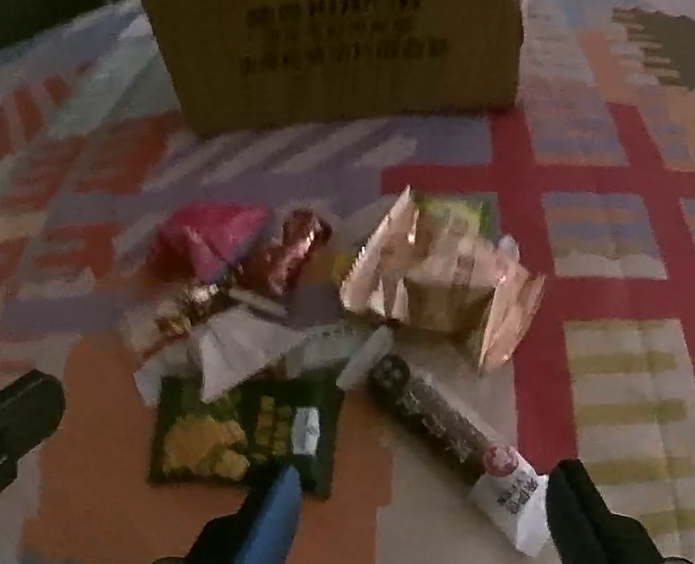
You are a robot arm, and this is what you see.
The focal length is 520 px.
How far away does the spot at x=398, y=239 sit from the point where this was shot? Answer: About 22.2 cm from the camera.
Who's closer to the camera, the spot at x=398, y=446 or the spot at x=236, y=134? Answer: The closer one is the spot at x=398, y=446.
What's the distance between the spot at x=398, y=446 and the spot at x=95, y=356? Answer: The distance is about 17.7 cm.
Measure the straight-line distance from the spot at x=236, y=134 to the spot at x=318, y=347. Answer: approx 20.4 cm
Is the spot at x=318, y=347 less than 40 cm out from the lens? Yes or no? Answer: Yes.
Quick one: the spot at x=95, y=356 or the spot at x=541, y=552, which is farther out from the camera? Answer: That's the spot at x=95, y=356.
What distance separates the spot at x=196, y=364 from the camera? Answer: It's roughly 22.0 cm from the lens.
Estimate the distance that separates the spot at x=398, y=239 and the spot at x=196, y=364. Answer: Somewhere around 10.3 cm.
